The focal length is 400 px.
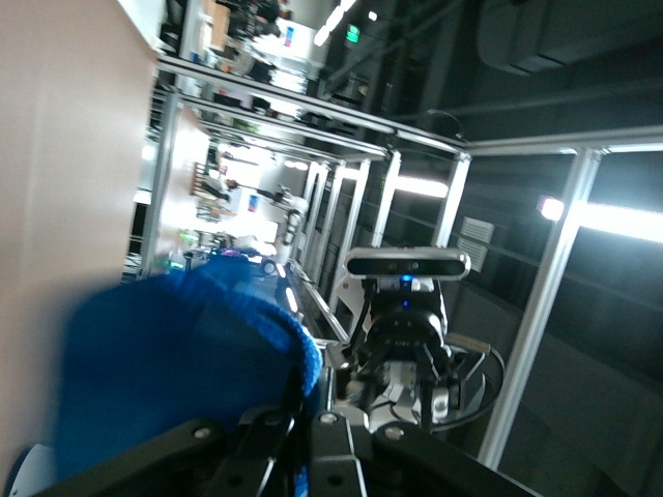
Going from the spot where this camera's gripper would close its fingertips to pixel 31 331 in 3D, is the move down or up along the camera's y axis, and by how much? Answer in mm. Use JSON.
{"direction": "down", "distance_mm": 78}

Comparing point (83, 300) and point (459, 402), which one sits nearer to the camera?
point (83, 300)

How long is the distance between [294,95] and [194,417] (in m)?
1.33

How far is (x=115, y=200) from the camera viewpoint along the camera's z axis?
1098 mm

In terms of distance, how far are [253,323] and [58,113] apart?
0.70 m

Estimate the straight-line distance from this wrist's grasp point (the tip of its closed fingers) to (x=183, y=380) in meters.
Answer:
0.06

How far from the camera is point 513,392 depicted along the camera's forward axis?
1.12 metres

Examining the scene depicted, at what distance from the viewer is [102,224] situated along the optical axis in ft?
3.33

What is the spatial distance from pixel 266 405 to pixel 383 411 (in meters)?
0.24

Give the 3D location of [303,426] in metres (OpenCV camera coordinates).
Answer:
(-0.011, 0.058, 0.134)

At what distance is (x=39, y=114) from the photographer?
0.60 m

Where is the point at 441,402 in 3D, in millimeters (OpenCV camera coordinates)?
(90, 125, 336)

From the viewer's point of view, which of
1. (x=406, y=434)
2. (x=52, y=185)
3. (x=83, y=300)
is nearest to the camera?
(x=406, y=434)

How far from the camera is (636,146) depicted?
2.926 feet

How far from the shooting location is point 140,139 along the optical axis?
126.4cm

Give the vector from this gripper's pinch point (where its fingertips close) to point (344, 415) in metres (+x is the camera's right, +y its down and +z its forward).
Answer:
(0.013, -0.010, -0.036)

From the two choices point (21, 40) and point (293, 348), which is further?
point (21, 40)

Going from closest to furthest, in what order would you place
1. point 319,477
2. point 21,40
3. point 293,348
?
point 319,477, point 293,348, point 21,40

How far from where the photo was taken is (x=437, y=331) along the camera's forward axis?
336mm

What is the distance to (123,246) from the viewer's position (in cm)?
128.5

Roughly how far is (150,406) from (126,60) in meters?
1.07

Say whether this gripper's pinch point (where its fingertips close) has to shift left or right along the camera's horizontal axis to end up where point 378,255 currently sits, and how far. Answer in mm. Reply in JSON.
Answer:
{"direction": "right", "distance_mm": 50}

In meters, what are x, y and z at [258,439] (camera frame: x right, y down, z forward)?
(-0.021, 0.051, 0.110)

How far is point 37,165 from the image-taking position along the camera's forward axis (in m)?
0.63

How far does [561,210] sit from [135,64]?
1181 millimetres

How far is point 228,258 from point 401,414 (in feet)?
0.71
